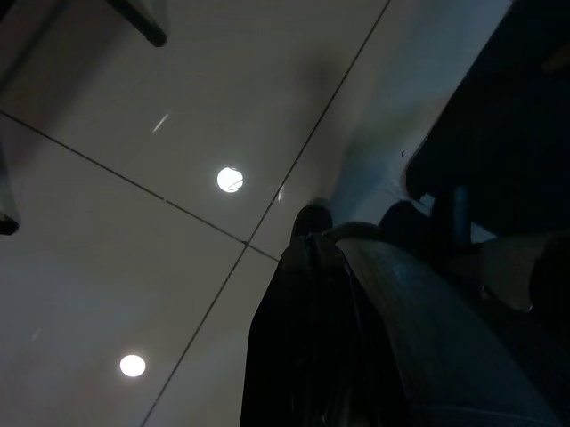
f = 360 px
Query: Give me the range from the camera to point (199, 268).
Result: 24.6 inches
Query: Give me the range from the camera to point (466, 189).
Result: 26.6 inches
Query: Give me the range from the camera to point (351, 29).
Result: 23.3 inches
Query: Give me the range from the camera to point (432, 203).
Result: 26.5 inches
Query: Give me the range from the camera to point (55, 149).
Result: 23.6 inches
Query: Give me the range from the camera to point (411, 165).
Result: 26.2 inches
